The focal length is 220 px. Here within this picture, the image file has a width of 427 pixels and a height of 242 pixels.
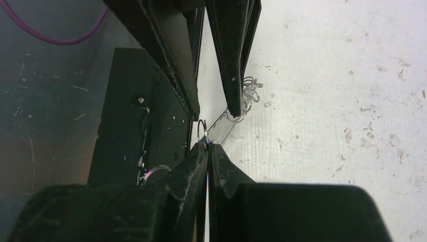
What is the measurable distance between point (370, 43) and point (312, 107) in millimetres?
154

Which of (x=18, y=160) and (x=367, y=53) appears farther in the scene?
(x=367, y=53)

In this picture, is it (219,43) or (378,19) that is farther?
(378,19)

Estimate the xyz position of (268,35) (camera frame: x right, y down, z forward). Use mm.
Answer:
(93, -139, 357)

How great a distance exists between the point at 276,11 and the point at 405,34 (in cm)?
21.3

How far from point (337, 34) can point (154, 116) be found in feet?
1.059

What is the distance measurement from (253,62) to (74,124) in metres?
0.287

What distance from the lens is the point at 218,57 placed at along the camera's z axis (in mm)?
114

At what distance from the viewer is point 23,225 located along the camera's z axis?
30mm

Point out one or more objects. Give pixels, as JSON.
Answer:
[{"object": "blue key", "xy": [206, 144]}]

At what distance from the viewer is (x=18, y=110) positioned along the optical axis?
12.94 inches

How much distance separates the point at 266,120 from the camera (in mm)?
321

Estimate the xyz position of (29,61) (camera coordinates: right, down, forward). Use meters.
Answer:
(-0.296, -0.095, 0.350)

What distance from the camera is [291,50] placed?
350mm

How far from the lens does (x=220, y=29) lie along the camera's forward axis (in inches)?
4.07

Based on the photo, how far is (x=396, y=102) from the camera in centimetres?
32.5

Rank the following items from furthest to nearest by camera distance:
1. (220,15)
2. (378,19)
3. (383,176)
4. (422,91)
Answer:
(378,19) > (422,91) > (383,176) > (220,15)

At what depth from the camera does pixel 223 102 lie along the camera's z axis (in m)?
0.329
